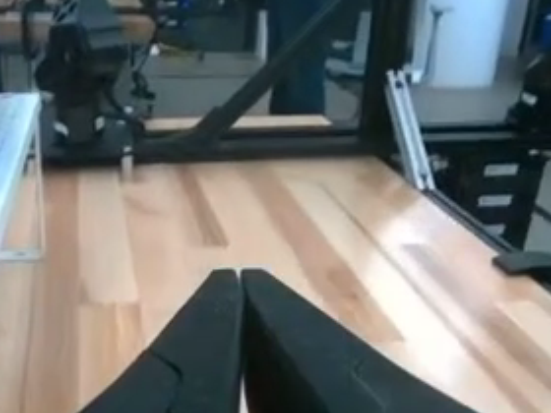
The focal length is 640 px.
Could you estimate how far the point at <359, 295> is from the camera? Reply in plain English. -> Its depth is about 20.0 in.
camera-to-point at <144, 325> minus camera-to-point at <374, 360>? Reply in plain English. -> It's 14.5 in deeper.
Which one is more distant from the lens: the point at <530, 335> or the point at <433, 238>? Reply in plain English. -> The more distant is the point at <433, 238>.
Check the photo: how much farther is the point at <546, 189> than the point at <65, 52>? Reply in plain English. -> The point at <546, 189> is farther by 96.7 in.
